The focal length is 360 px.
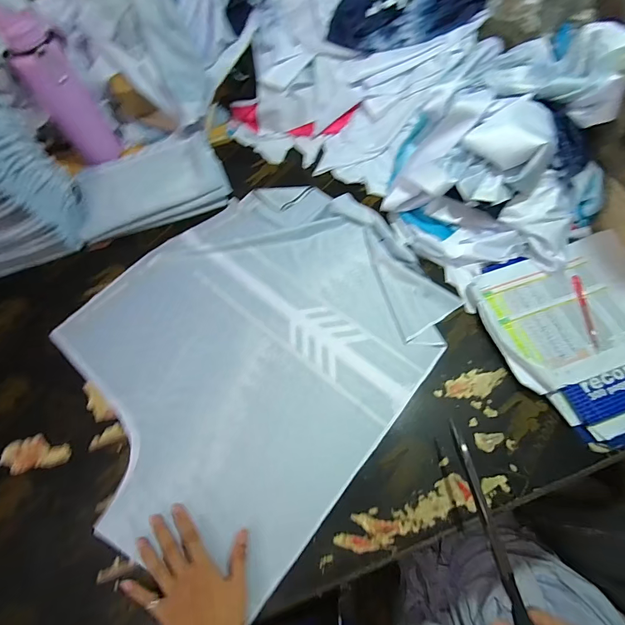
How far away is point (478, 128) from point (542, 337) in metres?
0.363

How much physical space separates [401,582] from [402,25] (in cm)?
145.7

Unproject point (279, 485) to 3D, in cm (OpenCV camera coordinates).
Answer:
(-5.1, 26.2, 54.2)

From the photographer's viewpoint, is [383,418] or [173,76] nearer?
[383,418]

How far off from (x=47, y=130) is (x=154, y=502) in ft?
2.750

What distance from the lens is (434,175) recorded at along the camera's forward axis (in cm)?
63.0

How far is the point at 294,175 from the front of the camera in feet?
2.648

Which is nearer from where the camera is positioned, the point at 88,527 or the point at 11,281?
the point at 88,527

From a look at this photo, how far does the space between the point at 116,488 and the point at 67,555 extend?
98 mm

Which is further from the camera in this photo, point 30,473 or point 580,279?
point 580,279

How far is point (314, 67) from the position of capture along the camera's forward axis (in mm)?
760

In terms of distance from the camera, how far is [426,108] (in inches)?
25.54

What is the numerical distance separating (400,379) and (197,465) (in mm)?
349

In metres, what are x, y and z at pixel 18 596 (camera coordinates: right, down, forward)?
(-0.401, 0.386, 0.474)

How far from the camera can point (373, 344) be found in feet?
2.061

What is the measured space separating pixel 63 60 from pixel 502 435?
0.989 metres

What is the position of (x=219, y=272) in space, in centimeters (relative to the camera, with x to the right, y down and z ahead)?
(-18.2, -7.8, 68.6)

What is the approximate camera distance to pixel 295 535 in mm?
509

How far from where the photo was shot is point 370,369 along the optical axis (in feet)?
2.003

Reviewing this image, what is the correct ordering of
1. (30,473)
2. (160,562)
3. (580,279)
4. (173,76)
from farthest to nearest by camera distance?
(173,76) > (580,279) > (30,473) > (160,562)

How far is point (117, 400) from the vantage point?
577mm

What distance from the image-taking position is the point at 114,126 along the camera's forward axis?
786 mm

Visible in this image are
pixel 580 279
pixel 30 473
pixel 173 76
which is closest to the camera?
pixel 30 473
